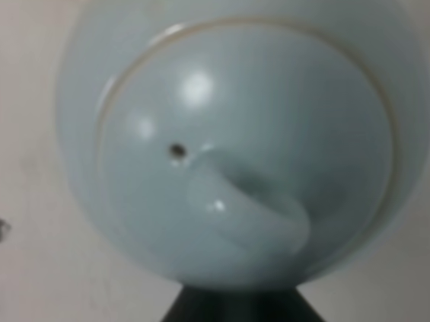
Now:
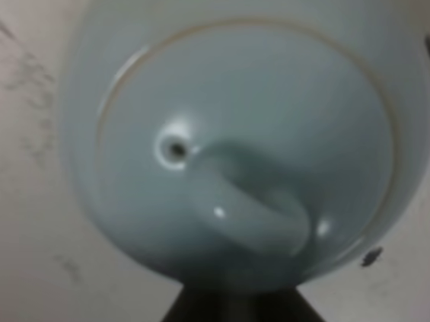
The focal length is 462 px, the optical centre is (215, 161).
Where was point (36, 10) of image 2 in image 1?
out of view
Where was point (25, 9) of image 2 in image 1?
out of view
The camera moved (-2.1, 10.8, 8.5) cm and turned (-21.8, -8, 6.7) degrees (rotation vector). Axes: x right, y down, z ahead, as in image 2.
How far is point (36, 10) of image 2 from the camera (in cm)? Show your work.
In image 1: out of view, so can't triangulate
Estimated depth ≈ 15.7 cm
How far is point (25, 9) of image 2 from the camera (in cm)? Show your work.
In image 1: out of view, so can't triangulate
Estimated depth ≈ 15.6 cm
